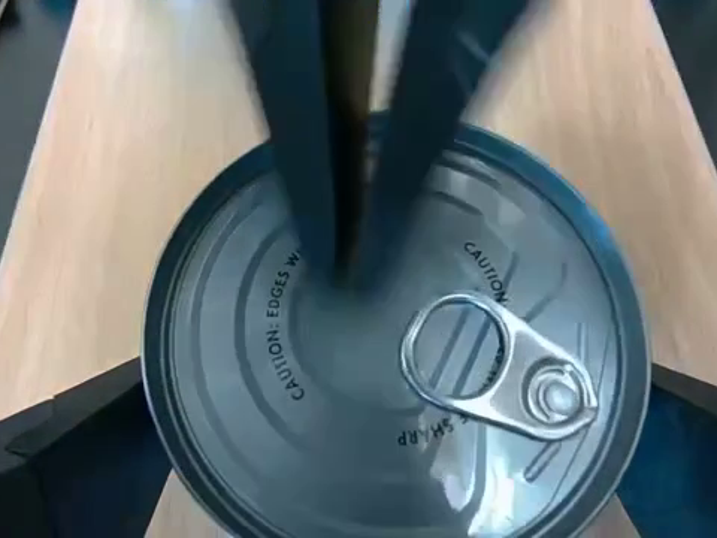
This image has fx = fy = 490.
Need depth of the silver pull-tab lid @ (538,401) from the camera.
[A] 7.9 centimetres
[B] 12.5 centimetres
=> A
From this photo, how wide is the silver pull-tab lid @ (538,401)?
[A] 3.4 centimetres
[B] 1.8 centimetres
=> B
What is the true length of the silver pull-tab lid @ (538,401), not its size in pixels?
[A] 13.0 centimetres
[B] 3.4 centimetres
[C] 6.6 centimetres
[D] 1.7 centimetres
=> B
